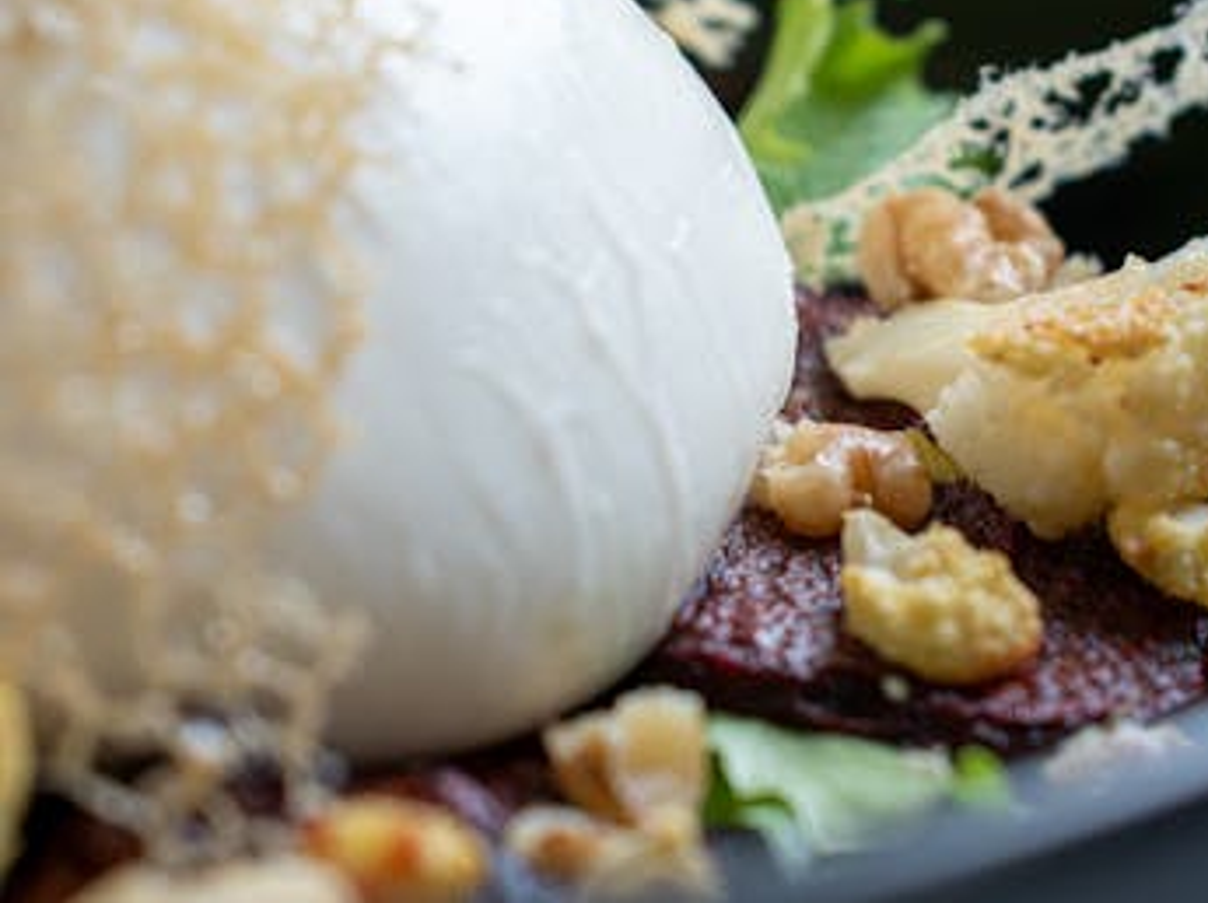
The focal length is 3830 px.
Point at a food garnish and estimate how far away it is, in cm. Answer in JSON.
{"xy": [1143, 82], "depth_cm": 37.9}
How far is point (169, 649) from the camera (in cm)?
26.2
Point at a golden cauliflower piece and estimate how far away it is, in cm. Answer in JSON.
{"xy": [1094, 383], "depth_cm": 30.9}
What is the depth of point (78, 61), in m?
0.267
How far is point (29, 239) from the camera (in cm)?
26.1
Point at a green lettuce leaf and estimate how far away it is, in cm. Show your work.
Position in the image: (835, 785)
Edge pixels: (712, 785), (1006, 789)
Apparent span = √((1006 − 712)² + (789 − 785)²) = 294 px
Real span ≈ 2.2 cm
Distance = focal length × real span ÷ apparent span = 3830 × 2.2 ÷ 294 = 28.7 cm
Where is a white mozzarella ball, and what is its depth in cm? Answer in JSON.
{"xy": [530, 327], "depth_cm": 27.7}
